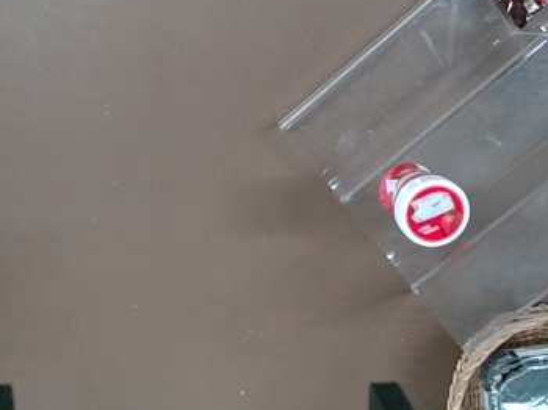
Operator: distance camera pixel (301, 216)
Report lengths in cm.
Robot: Around 63.5 centimetres.
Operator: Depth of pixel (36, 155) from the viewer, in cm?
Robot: Around 61.2 centimetres.
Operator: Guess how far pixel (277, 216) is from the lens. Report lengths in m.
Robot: Around 0.635 metres.
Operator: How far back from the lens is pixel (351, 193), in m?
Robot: Around 0.625 metres.
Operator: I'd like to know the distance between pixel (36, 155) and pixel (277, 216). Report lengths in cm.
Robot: Around 25.2 centimetres.
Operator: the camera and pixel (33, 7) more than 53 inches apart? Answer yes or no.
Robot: No.
